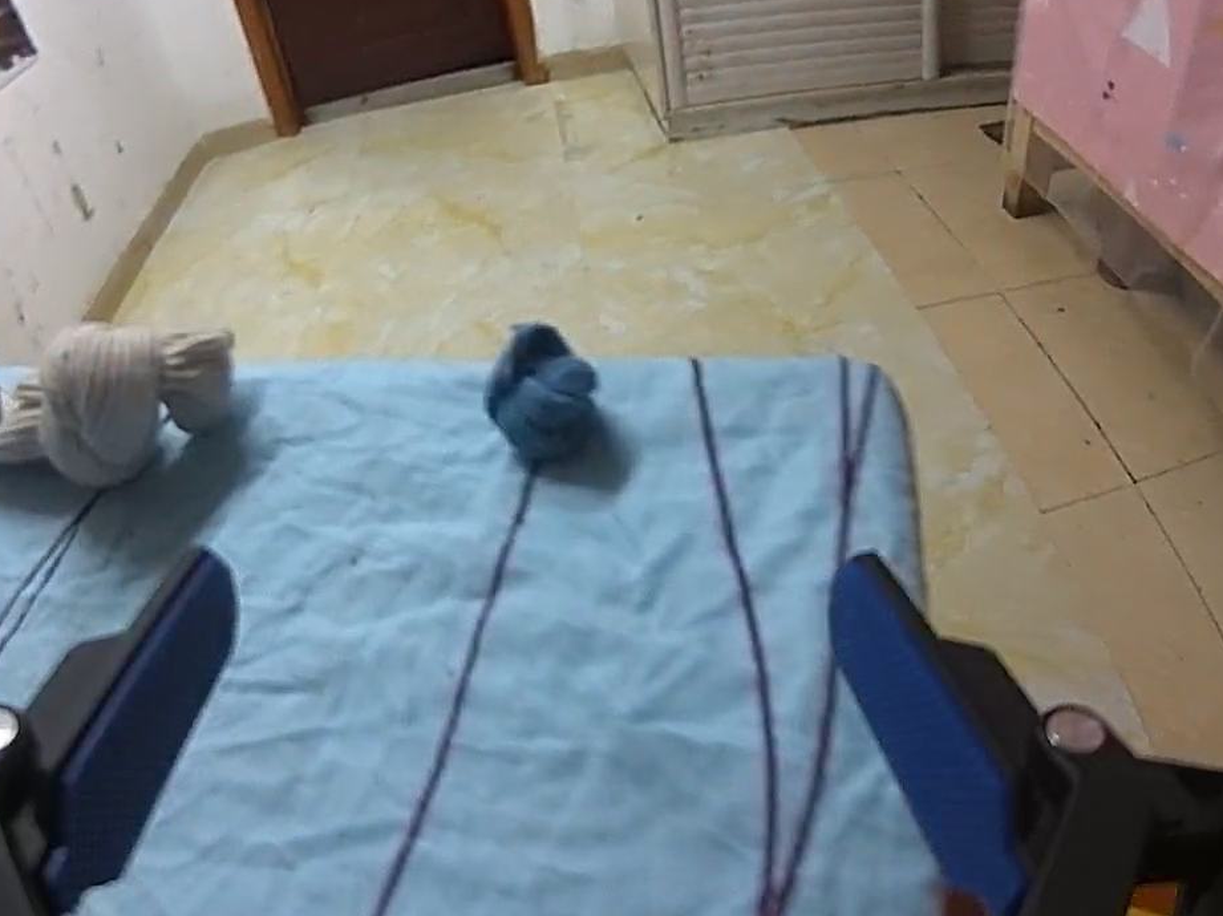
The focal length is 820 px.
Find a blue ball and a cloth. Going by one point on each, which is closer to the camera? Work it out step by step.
Blue ball: pixel (541, 409), depth ≈ 23.9 cm
Cloth: pixel (518, 844), depth ≈ 16.1 cm
Compare the depths: 16.1 < 23.9
Answer: cloth
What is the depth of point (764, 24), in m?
1.84
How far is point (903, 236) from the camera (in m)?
1.56
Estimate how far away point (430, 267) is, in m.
1.77
